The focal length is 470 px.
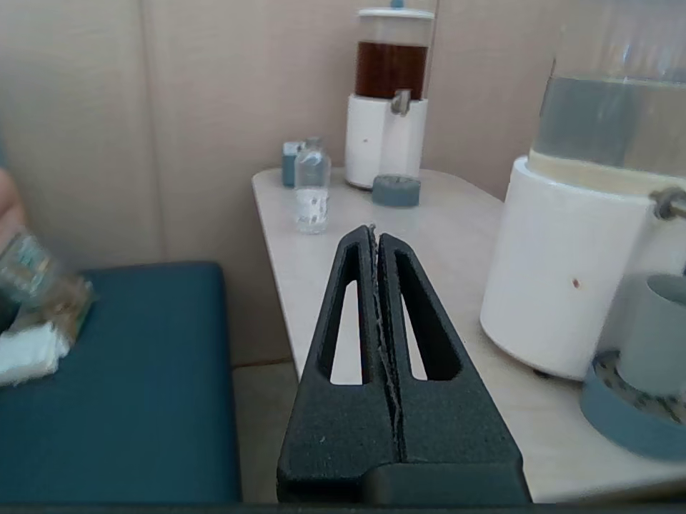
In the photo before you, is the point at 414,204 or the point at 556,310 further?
the point at 414,204

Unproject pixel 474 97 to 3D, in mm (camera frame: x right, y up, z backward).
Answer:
(407, 499, -1463)

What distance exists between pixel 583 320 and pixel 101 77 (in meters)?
1.194

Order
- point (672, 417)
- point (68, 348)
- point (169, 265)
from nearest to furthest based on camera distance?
1. point (672, 417)
2. point (68, 348)
3. point (169, 265)

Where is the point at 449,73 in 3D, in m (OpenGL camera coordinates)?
(0.316, 0.550, -1.404)

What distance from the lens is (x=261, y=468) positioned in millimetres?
1254

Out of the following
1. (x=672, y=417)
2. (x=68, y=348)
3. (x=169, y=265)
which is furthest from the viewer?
(x=169, y=265)

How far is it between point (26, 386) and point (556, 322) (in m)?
0.921

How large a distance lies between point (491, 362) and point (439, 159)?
1.035 m

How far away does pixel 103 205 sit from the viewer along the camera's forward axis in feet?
4.194

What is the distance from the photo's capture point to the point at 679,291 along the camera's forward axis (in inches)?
18.12

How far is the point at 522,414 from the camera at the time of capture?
51.2 cm

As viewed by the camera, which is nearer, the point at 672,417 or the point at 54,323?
the point at 672,417

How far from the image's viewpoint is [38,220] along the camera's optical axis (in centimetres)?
124.4

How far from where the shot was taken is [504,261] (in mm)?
539

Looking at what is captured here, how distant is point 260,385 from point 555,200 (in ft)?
4.303

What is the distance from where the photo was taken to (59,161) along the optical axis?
119.5cm

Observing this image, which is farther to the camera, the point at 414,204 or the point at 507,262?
the point at 414,204

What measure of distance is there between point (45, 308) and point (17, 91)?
1.817 ft

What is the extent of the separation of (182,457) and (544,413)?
55.3cm

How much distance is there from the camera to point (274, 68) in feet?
4.114

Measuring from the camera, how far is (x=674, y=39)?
40.6cm

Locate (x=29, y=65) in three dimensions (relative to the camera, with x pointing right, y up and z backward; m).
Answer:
(-0.756, 0.462, -1.083)
